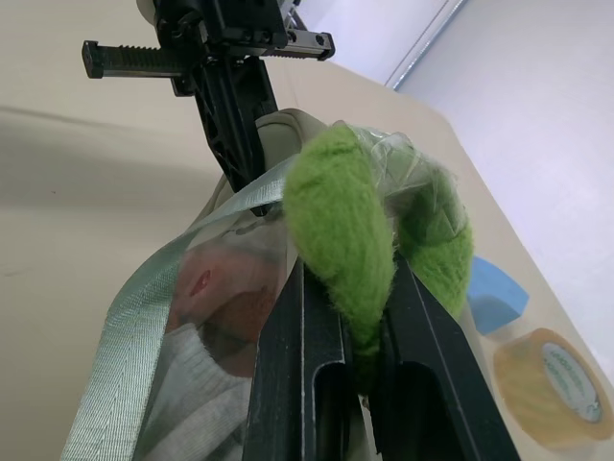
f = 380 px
Is point (215, 80) less than 30 cm from the camera?
A. No B. Yes
B. Yes

Tell me which of point (176, 42) and point (357, 205) sits nearer to the lens.
A. point (176, 42) B. point (357, 205)
B. point (357, 205)

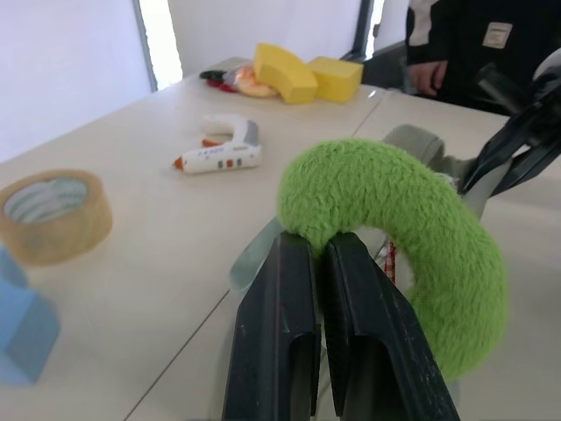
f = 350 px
Is point (506, 47) less than 50 cm from the camera?
A. Yes B. No
B. No

Tell me which of the green plush keychain at pixel (394, 238) and point (421, 72) sits nearer to the lens.
A. point (421, 72) B. the green plush keychain at pixel (394, 238)
B. the green plush keychain at pixel (394, 238)

